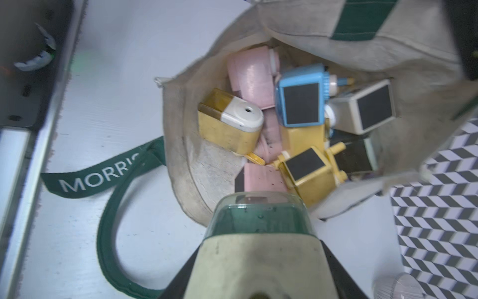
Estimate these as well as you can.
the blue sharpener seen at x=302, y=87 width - 59 millimeters
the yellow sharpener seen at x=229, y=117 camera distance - 206 millimeters
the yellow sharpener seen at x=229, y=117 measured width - 84 millimeters
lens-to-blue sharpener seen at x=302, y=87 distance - 186 millimeters
